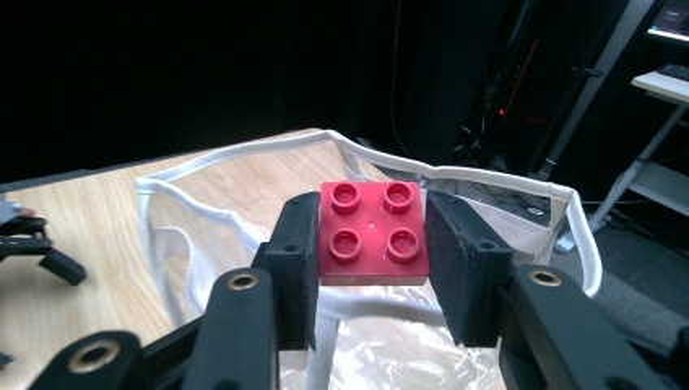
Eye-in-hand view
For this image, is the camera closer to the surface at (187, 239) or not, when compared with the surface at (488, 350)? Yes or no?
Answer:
yes
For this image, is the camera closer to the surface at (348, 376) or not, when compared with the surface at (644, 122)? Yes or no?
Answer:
yes
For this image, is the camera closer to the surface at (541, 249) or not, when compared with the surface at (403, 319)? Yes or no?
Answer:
no
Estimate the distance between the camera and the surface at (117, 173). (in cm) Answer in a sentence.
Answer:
The estimated depth of the surface at (117, 173) from the camera is 50.6 cm.
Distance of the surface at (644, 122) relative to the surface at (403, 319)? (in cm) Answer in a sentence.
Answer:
Between the surface at (403, 319) and the surface at (644, 122), the distance is 200.2 cm.
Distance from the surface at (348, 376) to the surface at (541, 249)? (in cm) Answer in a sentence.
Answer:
The segment joining the surface at (541, 249) and the surface at (348, 376) has a length of 19.8 cm.
